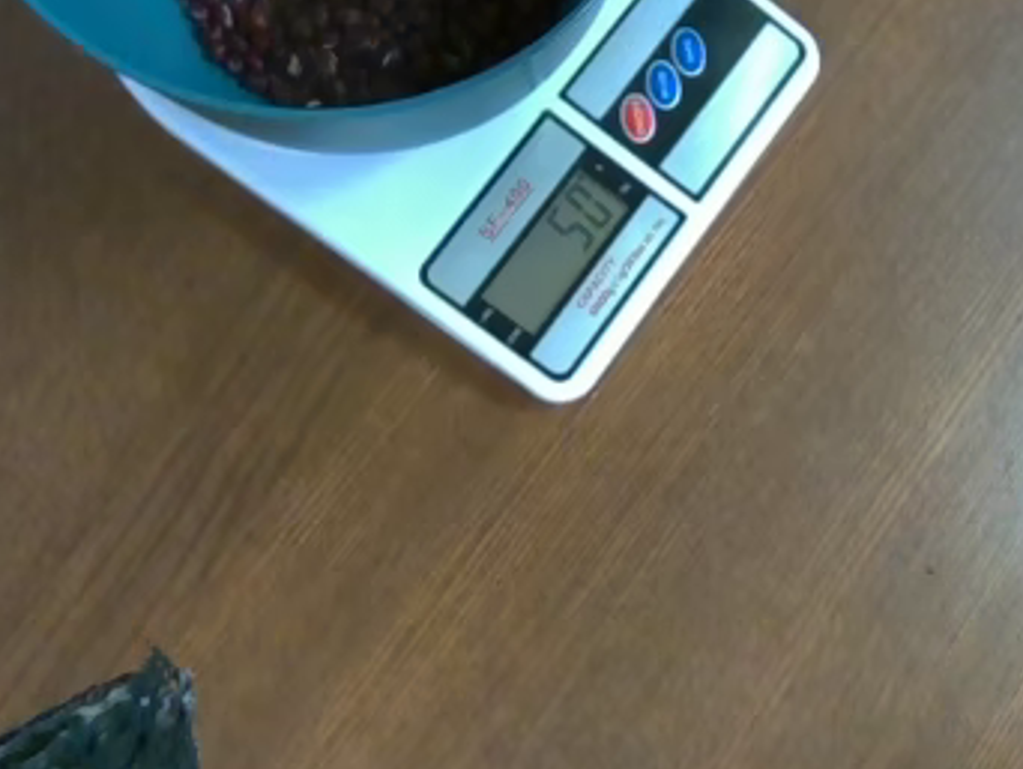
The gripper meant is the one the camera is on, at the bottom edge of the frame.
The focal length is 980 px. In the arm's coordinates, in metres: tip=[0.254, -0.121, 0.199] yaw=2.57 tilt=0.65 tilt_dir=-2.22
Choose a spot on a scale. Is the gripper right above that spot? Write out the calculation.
Scale: at (527, 225)
Where the gripper would land: (611, 629)
Error right in the image ~ -0.029 m
Error up in the image ~ 0.123 m
Image right, in the arm's axes = (cos(yaw), sin(yaw)) = (cos(2.57), sin(2.57)) = (-0.841, 0.541)
Image up, in the arm's axes = (-sin(yaw), cos(yaw)) = (-0.541, -0.841)
Move = error right * image right + error up * image up = -0.029 * (-0.841, 0.541) + 0.123 * (-0.541, -0.841) = (-0.042, -0.119) m
New position = tip + move = (0.254, -0.121) + (-0.042, -0.119) = (0.212, -0.240) m
Length of the move = sqrt((-0.042)**2 + (-0.119)**2) = 0.126 m
Lined up (within 0.02 m)? 0.126 >= 0.02, so no
